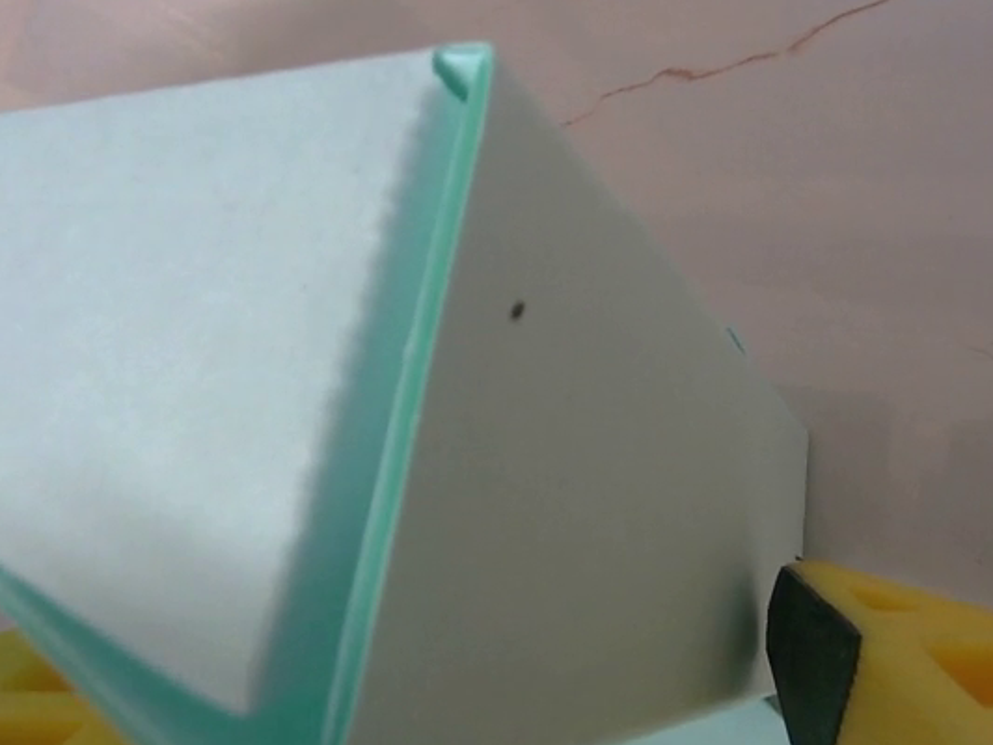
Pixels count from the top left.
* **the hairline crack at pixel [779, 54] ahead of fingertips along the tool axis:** 7.9 centimetres
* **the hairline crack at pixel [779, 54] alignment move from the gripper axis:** 4.5 centimetres to the right; 5.7 centimetres up
